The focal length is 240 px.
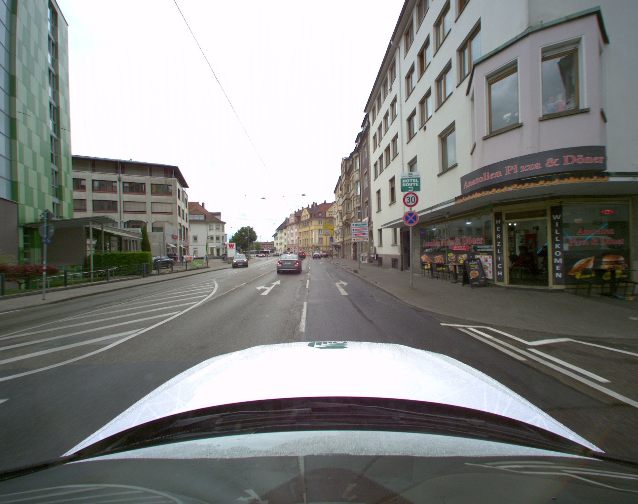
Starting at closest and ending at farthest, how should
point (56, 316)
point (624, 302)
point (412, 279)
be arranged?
point (624, 302) → point (56, 316) → point (412, 279)

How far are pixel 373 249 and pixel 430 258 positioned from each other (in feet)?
36.3

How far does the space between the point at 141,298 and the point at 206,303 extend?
368cm

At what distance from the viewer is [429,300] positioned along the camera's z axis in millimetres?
7447

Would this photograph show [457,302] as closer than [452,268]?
Yes

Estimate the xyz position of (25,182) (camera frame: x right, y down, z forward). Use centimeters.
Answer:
(-1909, -449, 1609)

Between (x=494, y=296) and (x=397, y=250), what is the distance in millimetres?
10954

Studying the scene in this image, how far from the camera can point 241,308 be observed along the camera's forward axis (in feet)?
22.1

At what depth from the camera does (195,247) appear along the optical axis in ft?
234

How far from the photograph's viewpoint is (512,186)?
6299mm

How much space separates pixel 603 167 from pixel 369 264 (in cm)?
1910

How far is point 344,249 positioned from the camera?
47.8 meters

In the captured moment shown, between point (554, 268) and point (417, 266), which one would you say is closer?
point (554, 268)

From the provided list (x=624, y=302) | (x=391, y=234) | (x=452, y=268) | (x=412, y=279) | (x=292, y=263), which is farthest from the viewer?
(x=391, y=234)

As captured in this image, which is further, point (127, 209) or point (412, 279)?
point (127, 209)

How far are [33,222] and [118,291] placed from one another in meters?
11.5

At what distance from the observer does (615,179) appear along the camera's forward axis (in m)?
5.74

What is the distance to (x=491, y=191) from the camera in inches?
265

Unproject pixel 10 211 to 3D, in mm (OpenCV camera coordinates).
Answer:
(-18319, -2353, 14733)

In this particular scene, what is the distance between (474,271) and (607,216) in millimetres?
4277

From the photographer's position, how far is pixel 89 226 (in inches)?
667

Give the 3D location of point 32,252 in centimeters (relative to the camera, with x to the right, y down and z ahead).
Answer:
(-1953, 2, 1692)

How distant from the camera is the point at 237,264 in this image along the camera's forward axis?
93.7 ft
